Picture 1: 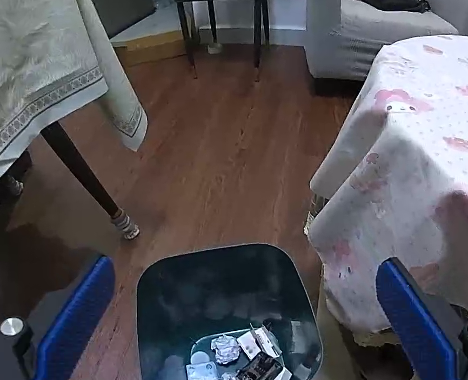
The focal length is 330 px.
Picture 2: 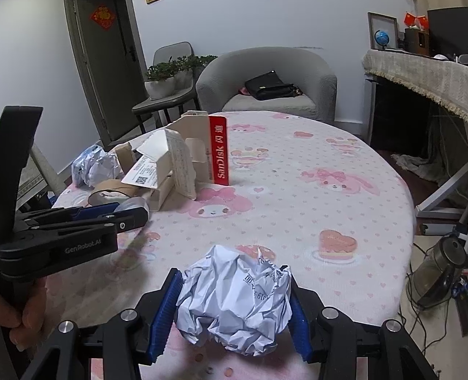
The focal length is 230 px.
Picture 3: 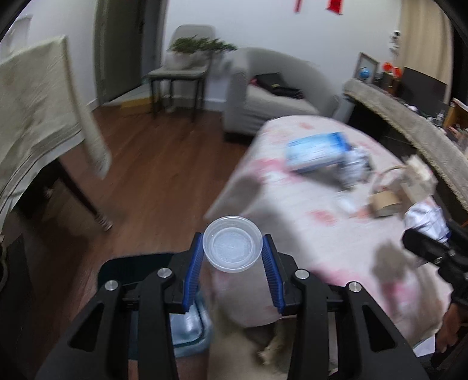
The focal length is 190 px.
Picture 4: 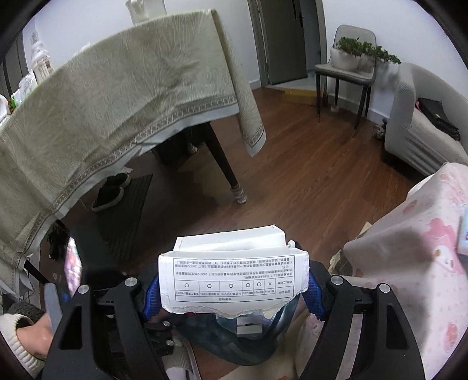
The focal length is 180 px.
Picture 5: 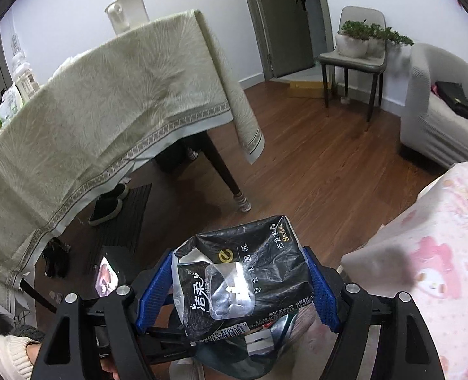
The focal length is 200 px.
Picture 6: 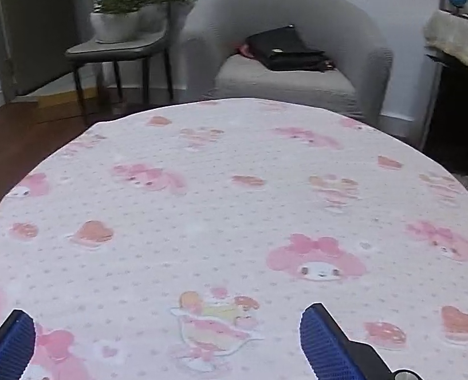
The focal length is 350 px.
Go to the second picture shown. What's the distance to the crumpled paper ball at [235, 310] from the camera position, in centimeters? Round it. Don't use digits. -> Eight centimetres
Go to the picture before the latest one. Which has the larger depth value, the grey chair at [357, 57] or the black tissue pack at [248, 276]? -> The grey chair
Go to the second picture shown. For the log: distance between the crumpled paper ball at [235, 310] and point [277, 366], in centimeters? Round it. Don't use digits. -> Five centimetres
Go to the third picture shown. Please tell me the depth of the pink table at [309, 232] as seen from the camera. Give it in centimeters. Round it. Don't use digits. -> Fifteen centimetres
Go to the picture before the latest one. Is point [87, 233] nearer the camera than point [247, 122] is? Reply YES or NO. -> NO
